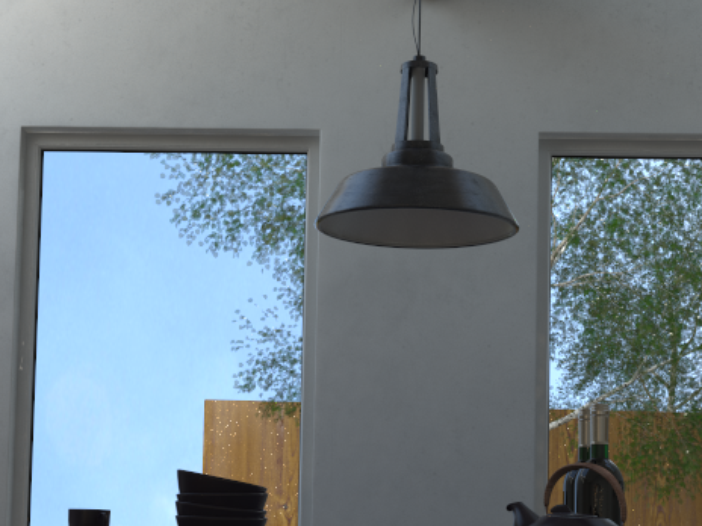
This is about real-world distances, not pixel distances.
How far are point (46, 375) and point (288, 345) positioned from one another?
31.7 inches

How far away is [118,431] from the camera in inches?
168

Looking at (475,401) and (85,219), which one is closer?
(475,401)

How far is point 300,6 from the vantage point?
14.4 feet

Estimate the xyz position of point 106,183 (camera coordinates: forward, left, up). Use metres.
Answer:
(4.43, 0.81, 0.26)

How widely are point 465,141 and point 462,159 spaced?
0.19 ft

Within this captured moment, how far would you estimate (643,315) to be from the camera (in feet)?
13.8

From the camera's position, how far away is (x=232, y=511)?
2944 mm

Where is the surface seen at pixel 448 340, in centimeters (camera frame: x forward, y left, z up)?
(417, -31, -25)

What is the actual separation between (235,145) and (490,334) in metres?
1.04

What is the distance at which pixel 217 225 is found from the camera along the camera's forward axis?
4379mm

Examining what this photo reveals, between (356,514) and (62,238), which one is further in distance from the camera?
(62,238)

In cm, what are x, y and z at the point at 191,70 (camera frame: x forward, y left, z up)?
(438, 51, 62)

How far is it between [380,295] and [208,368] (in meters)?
0.62

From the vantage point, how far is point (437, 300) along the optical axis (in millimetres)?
4192

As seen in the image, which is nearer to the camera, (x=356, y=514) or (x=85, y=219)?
(x=356, y=514)

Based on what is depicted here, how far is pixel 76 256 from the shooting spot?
4392mm

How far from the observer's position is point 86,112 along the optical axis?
4.38 m

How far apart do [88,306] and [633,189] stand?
71.3 inches

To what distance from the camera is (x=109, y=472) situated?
4256 mm

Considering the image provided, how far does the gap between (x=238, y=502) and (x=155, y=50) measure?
1932 millimetres
